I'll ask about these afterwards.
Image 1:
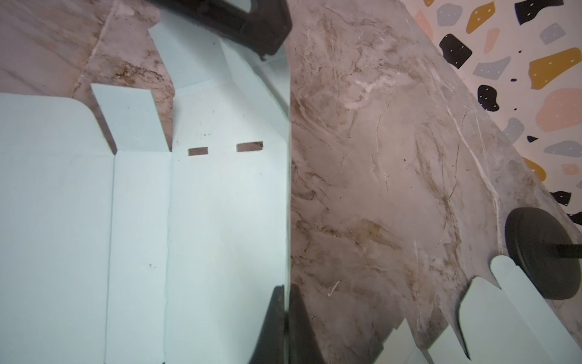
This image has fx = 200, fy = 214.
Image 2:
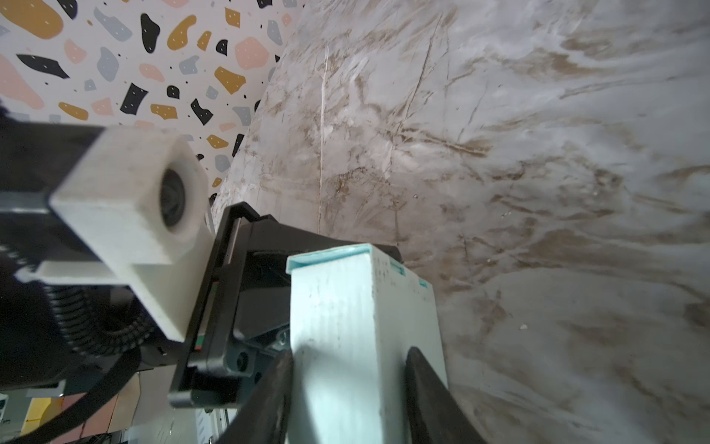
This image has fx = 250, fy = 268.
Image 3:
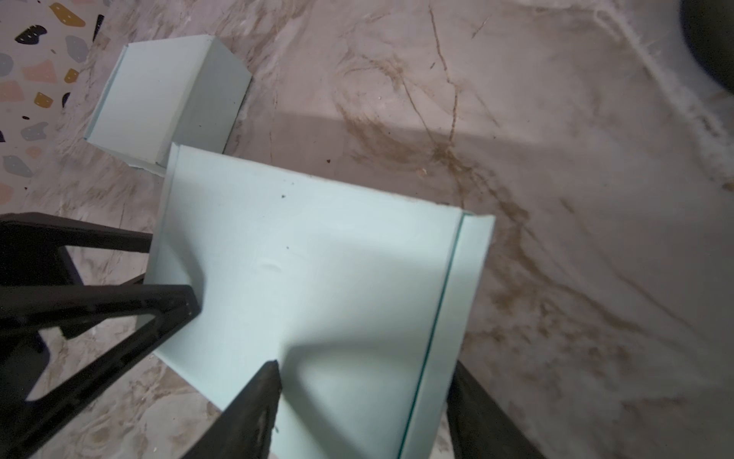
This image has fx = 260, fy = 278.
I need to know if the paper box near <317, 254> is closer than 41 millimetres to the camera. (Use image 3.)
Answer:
no
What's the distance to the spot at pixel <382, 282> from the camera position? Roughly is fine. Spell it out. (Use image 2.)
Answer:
ninety millimetres
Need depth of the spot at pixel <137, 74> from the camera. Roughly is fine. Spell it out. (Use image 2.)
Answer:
four hundred thirty-four millimetres
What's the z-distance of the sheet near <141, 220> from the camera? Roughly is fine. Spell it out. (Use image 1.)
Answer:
one hundred fifty-seven millimetres
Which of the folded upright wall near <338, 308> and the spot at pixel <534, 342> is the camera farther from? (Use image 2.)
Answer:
the spot at pixel <534, 342>
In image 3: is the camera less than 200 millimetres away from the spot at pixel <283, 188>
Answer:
yes
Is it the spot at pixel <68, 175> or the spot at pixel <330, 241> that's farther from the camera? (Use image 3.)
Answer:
the spot at pixel <68, 175>
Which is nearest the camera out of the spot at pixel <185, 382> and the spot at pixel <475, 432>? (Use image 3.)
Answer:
the spot at pixel <475, 432>
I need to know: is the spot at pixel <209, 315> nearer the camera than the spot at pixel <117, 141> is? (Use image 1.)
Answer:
yes
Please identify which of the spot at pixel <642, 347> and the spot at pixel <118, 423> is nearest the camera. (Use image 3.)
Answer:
the spot at pixel <642, 347>
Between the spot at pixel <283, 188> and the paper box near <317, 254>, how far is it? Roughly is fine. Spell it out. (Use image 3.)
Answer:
twenty-nine millimetres
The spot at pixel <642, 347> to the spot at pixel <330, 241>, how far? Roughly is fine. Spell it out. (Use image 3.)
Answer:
one hundred twenty millimetres
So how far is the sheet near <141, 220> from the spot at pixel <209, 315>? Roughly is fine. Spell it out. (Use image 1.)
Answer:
eighty-five millimetres
